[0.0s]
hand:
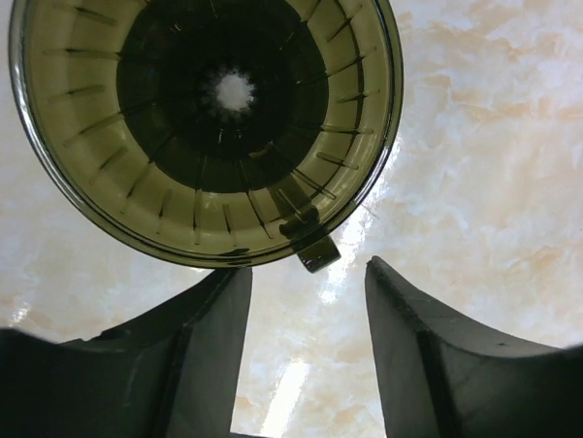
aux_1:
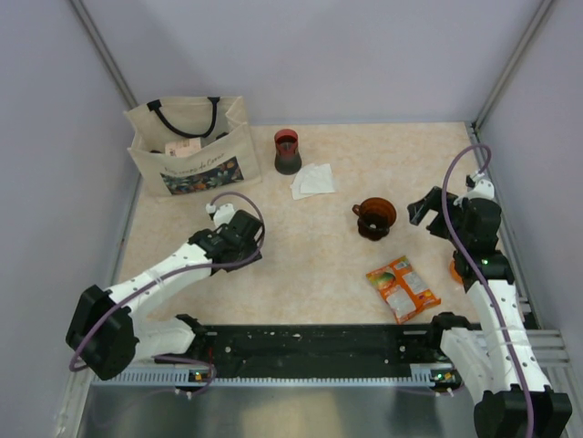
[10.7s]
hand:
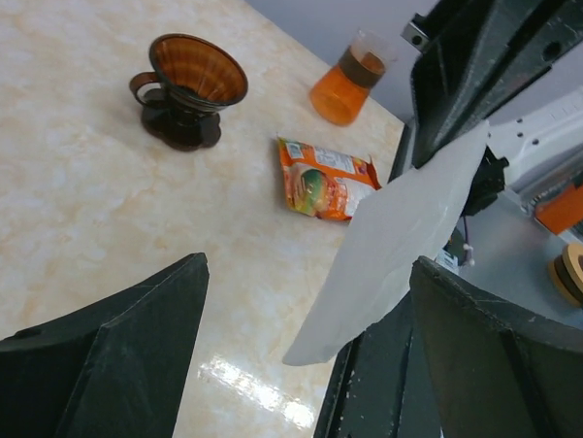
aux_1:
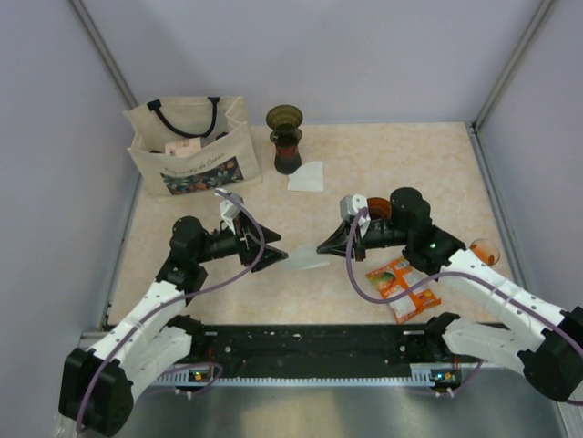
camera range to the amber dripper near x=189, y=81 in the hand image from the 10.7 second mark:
17.5 inches
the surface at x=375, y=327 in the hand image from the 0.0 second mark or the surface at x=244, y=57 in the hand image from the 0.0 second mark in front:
The surface at x=375, y=327 in the hand image from the 0.0 second mark
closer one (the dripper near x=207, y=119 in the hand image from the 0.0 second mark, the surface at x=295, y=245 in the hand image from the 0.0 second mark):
The surface at x=295, y=245 in the hand image from the 0.0 second mark
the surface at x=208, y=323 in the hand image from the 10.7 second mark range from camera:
13.5 inches
